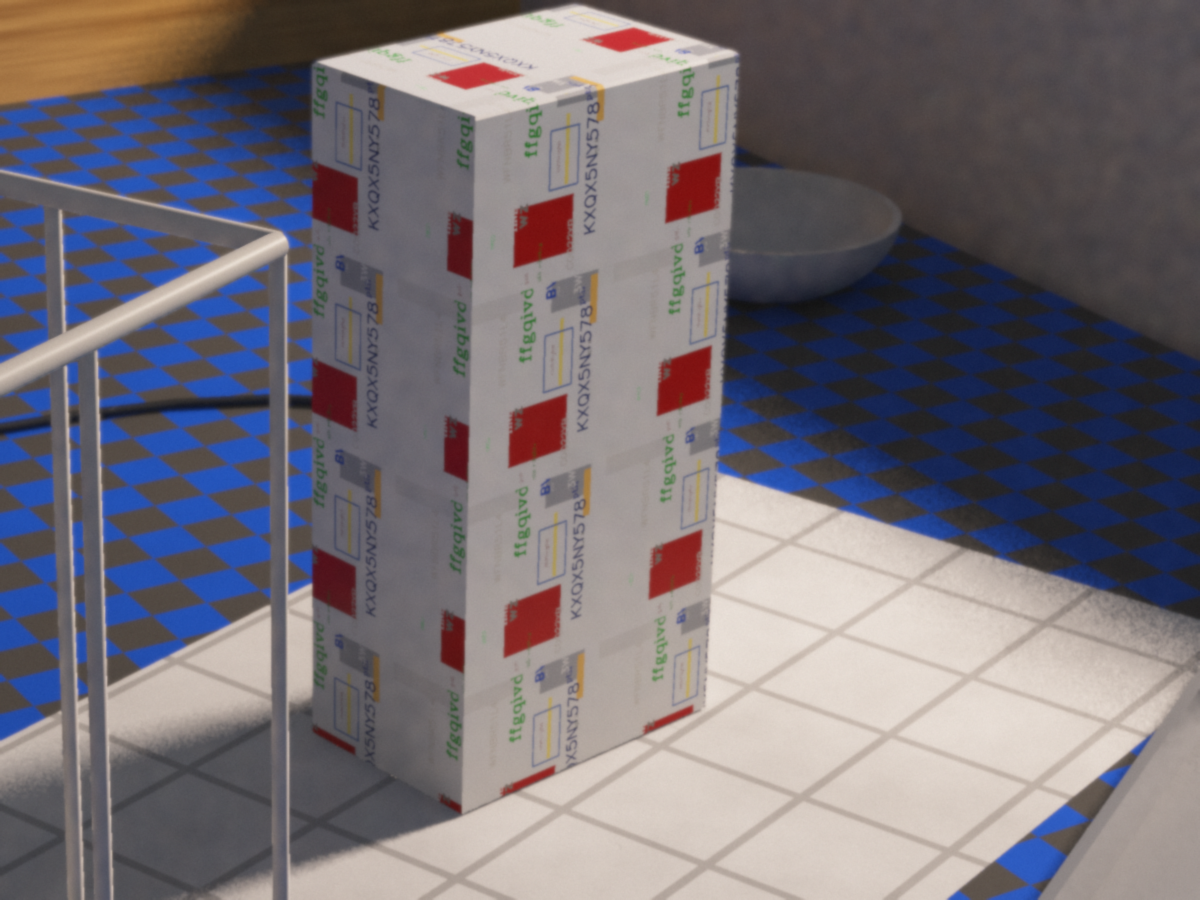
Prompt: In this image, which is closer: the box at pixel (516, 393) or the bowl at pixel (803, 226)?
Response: The box is in front.

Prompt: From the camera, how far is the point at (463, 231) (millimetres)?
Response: It's 747 millimetres away.

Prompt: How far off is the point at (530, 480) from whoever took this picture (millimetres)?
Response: Roughly 784 millimetres from the viewpoint.

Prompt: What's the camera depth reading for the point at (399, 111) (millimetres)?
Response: It's 752 millimetres away.

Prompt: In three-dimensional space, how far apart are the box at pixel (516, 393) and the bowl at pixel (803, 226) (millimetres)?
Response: Close to 446 millimetres.

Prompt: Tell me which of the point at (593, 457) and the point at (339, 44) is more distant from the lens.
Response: The point at (339, 44) is farther.

